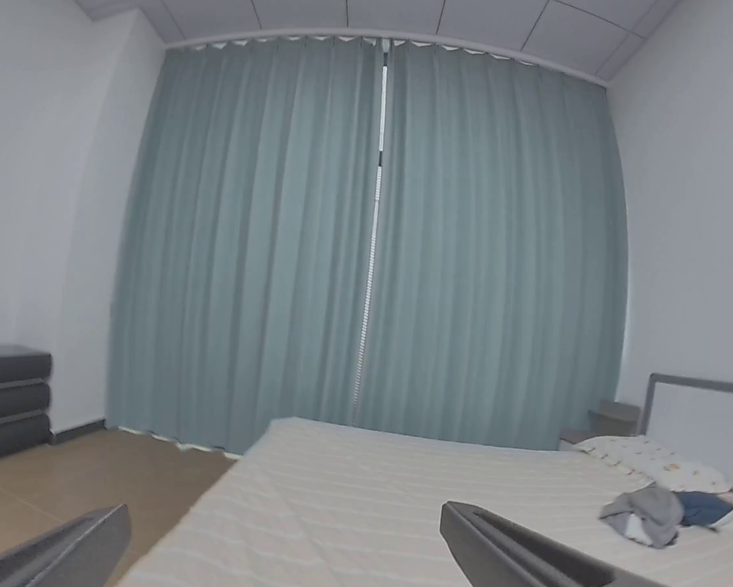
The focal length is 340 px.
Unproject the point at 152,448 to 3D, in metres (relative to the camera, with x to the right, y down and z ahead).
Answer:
(-1.247, 0.913, 1.607)

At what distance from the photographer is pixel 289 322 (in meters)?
1.853

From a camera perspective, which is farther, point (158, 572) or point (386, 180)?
point (386, 180)

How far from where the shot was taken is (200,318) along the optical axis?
183.6cm

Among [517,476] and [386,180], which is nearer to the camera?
[517,476]

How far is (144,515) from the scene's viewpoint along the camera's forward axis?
955mm

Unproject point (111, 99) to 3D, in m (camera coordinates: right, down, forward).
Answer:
(-1.478, -1.289, 1.602)

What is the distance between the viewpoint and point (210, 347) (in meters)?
1.817

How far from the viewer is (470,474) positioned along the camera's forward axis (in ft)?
3.609

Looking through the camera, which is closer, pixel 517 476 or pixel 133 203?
pixel 517 476

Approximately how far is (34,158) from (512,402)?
319.4 cm

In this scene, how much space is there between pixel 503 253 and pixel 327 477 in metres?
1.593

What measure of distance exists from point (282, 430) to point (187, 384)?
872mm

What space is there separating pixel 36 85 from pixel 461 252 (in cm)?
272.0

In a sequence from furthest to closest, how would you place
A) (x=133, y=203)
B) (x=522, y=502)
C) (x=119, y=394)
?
(x=133, y=203) > (x=119, y=394) > (x=522, y=502)

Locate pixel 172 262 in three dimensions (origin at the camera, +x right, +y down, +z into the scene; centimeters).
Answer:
(-117.5, -22.1, 187.1)

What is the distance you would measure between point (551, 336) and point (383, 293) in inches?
40.55

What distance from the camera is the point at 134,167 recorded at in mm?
1928

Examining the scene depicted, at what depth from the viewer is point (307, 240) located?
1919mm

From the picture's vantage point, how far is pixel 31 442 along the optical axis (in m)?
1.099

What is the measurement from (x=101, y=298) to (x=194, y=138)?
48.25 inches

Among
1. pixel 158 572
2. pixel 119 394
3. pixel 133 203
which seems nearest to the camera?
pixel 158 572

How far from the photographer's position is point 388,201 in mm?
1971
